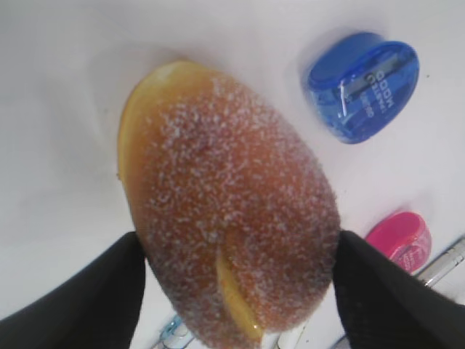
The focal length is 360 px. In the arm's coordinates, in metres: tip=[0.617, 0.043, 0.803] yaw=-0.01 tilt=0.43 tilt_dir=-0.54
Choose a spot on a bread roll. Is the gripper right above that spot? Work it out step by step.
Bread roll: pixel (229, 218)
Going straight down, the gripper lands at: (240, 257)
Offset right in the picture ≈ -0.007 m
Offset up in the picture ≈ 0.029 m
Picture right, in the arm's axes = (cos(yaw), sin(yaw)) = (cos(-0.01), sin(-0.01)) = (1.000, -0.010)
Picture up, in the arm's axes = (-sin(yaw), cos(yaw)) = (0.010, 1.000)
Move = offset right × picture right + offset up × picture up = -0.007 × (1.000, -0.010) + 0.029 × (0.010, 1.000) = (-0.007, 0.029) m
New position = tip + move = (0.617, 0.043) + (-0.007, 0.029) = (0.610, 0.072) m
Distance to move = √((-0.007)² + 0.029²) = 0.030 m
Lined up (within 0.02 m)? 0.030 ≥ 0.02, so no
